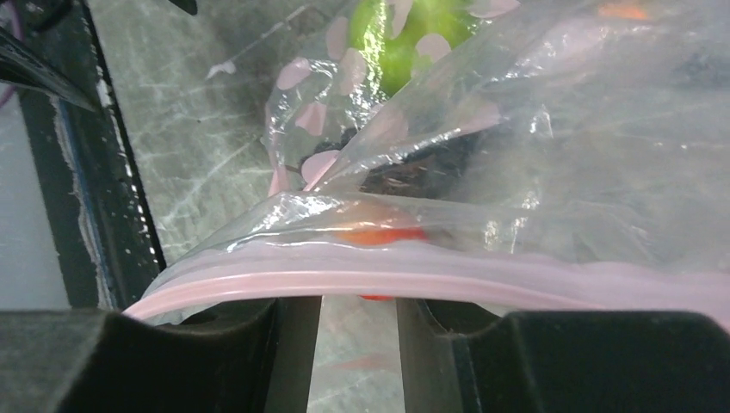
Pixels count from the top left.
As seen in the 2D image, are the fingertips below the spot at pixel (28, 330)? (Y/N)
N.
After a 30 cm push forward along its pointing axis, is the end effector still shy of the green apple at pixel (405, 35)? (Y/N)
N.
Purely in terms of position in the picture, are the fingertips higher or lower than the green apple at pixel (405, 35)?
Lower.
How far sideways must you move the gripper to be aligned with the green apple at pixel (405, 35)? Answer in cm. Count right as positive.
+2.3
